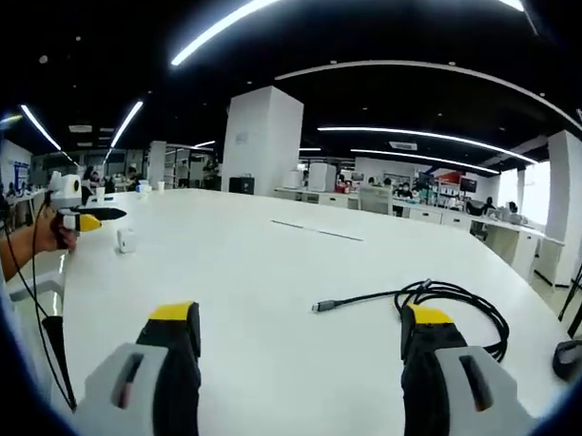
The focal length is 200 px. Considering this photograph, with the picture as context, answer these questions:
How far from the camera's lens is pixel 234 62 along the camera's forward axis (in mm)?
2353

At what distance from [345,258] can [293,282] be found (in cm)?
14.2

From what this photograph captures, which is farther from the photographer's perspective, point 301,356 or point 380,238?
point 380,238

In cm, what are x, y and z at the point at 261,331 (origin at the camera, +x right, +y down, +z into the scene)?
(-2.8, 10.5, 16.5)

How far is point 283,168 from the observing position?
364.6 cm

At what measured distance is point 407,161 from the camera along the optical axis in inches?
196.40

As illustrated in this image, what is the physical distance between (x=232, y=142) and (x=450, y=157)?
5943 mm

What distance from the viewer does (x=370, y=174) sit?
5.52 m

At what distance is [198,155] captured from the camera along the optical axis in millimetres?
5292

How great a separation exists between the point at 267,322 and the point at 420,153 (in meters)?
6.26

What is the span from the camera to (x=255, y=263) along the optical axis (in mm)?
318

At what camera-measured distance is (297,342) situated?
15.3 cm

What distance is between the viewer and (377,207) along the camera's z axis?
2007mm

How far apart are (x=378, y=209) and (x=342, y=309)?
2.00 m

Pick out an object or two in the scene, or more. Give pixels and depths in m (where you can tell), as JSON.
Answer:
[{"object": "white adapter", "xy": [126, 240]}, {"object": "Type-C cable", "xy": [431, 302]}, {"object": "desk", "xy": [223, 274], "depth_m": 0.269}]

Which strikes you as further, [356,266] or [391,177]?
[391,177]

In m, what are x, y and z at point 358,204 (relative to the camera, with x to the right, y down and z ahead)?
(0.776, -0.156, 2.238)

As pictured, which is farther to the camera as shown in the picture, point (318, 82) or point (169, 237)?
point (318, 82)
